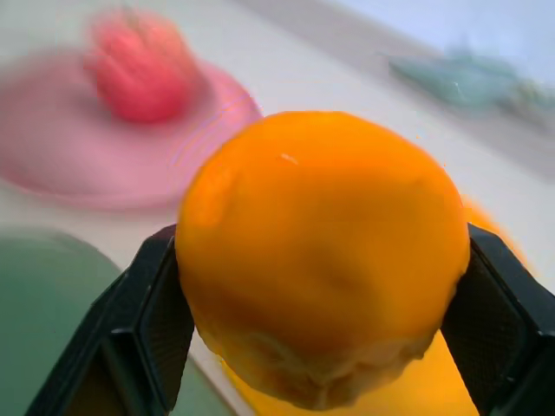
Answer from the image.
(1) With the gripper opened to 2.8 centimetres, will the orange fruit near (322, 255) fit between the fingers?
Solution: no
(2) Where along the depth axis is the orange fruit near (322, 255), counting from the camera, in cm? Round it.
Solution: Depth: 6 centimetres.
